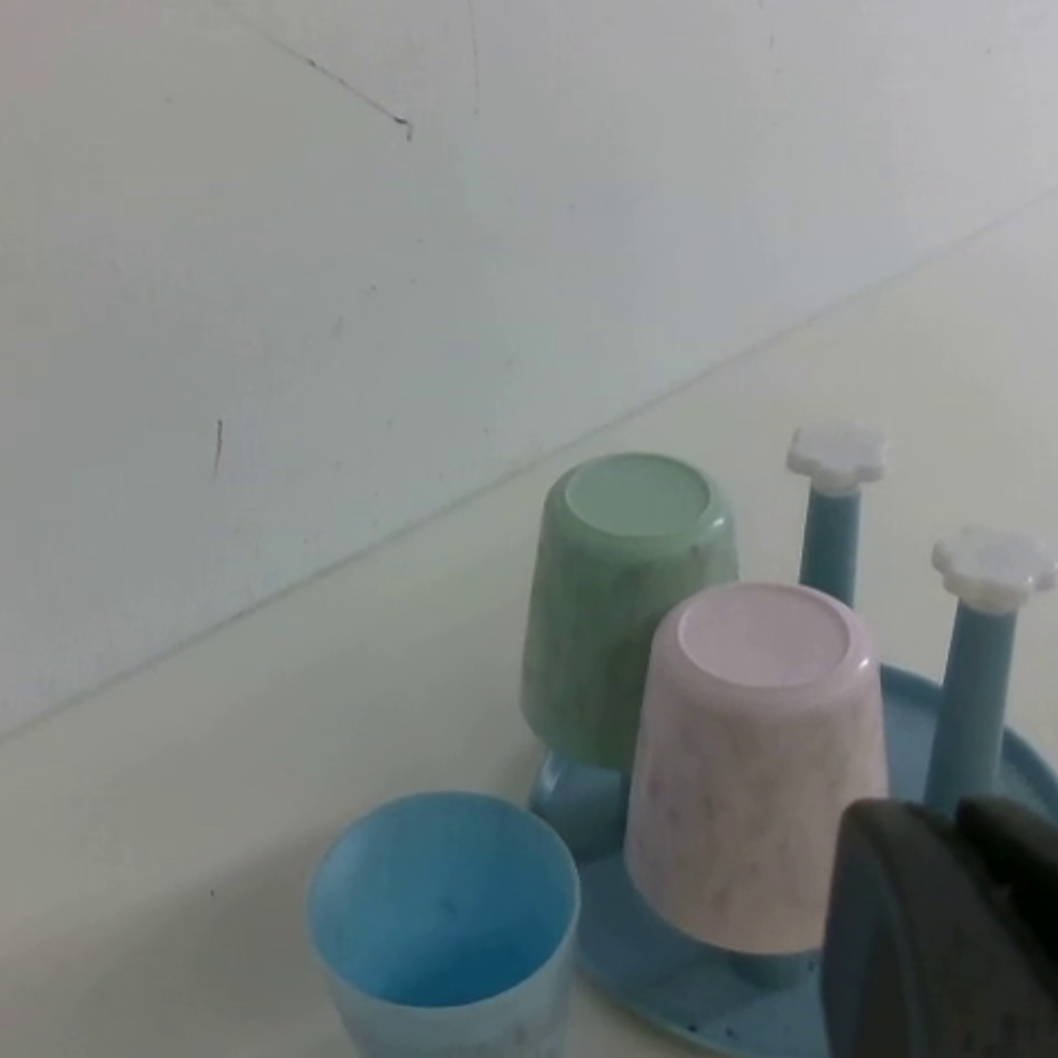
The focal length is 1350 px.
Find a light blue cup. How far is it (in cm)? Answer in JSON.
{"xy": [443, 904], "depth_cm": 44.2}
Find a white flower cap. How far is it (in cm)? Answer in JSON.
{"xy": [991, 571], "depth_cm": 38.8}
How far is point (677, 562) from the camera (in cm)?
41.6
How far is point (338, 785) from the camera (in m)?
0.559
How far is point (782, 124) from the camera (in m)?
0.713
